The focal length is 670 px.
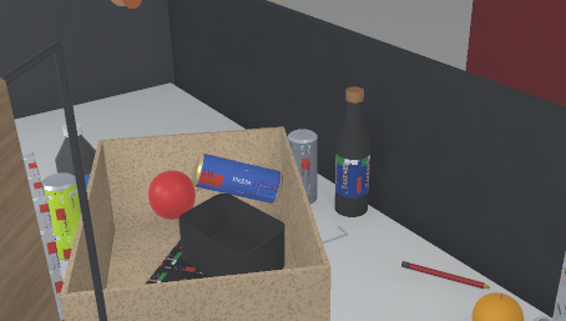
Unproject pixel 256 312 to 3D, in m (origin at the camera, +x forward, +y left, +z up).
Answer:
(0.803, 0.031, -0.178)

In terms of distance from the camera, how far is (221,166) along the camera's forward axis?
1.04 metres

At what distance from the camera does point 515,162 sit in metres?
0.95

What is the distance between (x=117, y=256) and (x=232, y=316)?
0.37 m

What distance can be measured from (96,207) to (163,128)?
0.57 m

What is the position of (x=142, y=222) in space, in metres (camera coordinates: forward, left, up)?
(1.181, 0.240, -0.106)

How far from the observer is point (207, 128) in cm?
155.0

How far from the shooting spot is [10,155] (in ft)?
1.69

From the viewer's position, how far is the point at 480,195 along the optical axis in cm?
102.2

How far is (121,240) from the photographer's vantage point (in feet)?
3.77

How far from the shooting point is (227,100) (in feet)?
5.29

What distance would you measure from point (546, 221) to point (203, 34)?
96.8cm

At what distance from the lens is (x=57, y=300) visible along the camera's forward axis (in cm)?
89.3

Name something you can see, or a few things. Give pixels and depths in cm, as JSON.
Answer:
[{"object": "bottle", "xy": [353, 159], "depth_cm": 114.7}, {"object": "pen", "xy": [445, 275], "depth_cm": 103.2}, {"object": "can", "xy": [237, 179], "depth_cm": 104.2}]
